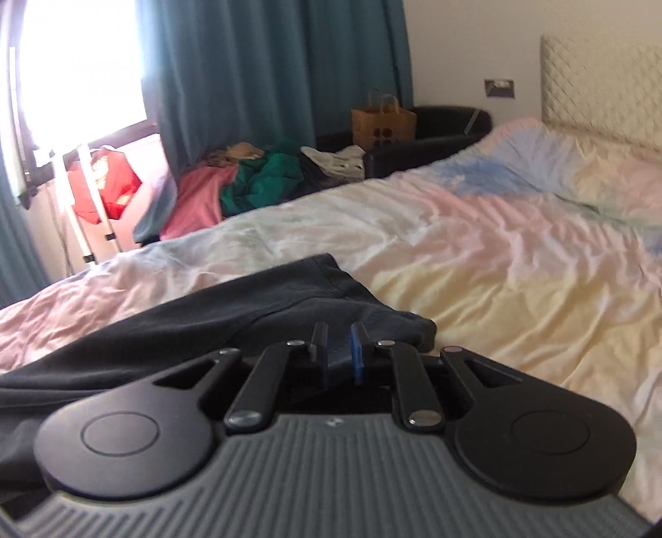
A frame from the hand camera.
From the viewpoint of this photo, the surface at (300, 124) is 56.8 inches away.
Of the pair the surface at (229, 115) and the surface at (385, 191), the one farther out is the surface at (229, 115).
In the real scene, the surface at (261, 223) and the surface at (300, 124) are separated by 43.5 inches, point to point.
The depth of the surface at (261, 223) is 20.6 inches.
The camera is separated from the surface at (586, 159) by 19.5 inches.
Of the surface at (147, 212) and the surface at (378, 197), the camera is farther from the surface at (147, 212).
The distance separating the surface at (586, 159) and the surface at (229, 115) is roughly 55.2 inches.
